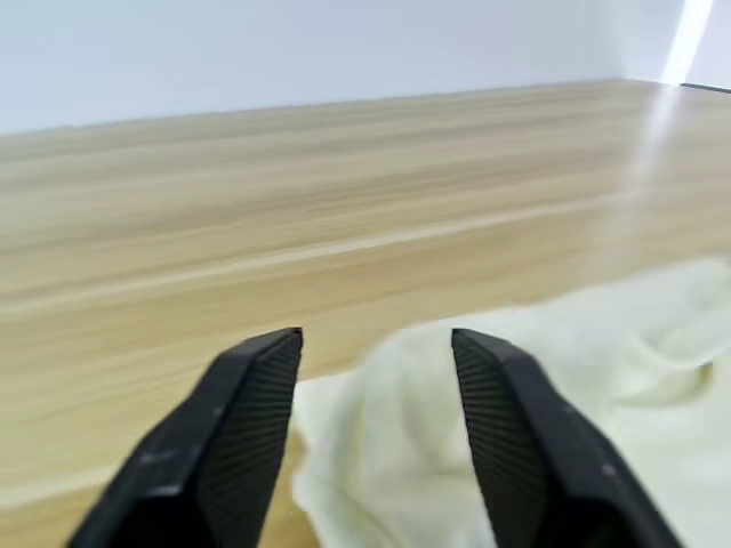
Taking depth into account, the spot at pixel <260, 284> and the spot at pixel <427, 177> are 0.205 m apart.
Taking depth into account, the spot at pixel <169, 147> and the spot at pixel <289, 393> are 0.431 m apart.
Taking depth into account, the spot at pixel <351, 51> and the spot at pixel <122, 187> are 0.343 m apart.
Seen from the camera, the spot at pixel <122, 187> lies at a depth of 0.327 m.
The distance from the camera to the spot at pixel <34, 122> comes out to 0.415 m.
Seen from the camera, the spot at pixel <427, 177> lies at a depth of 0.338 m.
The spot at pixel <351, 51> lies at roughly 0.473 m from the camera.
